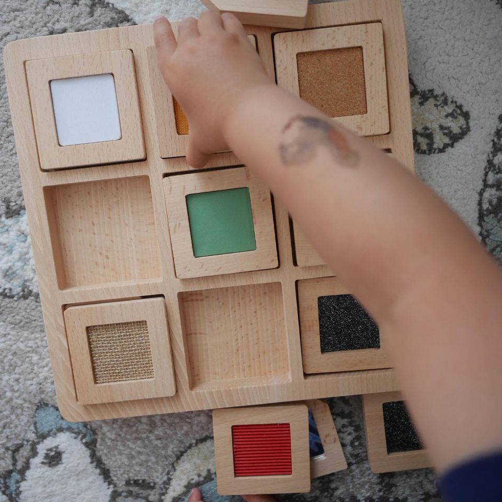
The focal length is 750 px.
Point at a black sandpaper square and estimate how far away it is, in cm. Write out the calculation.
Location: (345, 324)
Opposite edges: (317, 302), (378, 348)
Size in pixels = √((378 − 317)² + (348 − 302)²) = 76 px
Actual size ≈ 4.9 cm
Depth = focal length × actual size ÷ size in pixels = 750 × 4.9 ÷ 76 = 48.4 cm
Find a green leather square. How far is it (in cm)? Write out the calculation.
Location: (221, 222)
Opposite edges: (193, 193), (248, 250)
Size in pixels = √((248 − 193)² + (250 − 193)²) = 79 px
Actual size ≈ 4.9 cm
Depth = focal length × actual size ÷ size in pixels = 750 × 4.9 ÷ 79 = 46.5 cm
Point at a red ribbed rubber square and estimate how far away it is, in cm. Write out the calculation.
Location: (262, 449)
Opposite edges: (232, 449), (291, 449)
Size in pixels = 291 − 232 = 59 px
Actual size ≈ 3.8 cm
Depth = focal length × actual size ÷ size in pixels = 750 × 3.8 ÷ 59 = 48.3 cm
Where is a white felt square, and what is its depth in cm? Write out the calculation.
Location: (86, 109)
Opposite edges: (73, 77), (98, 141)
Size in pixels = √((98 − 73)² + (141 − 77)²) = 69 px
Actual size ≈ 4.2 cm
Depth = focal length × actual size ÷ size in pixels = 750 × 4.2 ÷ 69 = 45.7 cm
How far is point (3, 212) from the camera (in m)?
0.498
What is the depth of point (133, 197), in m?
0.479
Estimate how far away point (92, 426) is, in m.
0.507
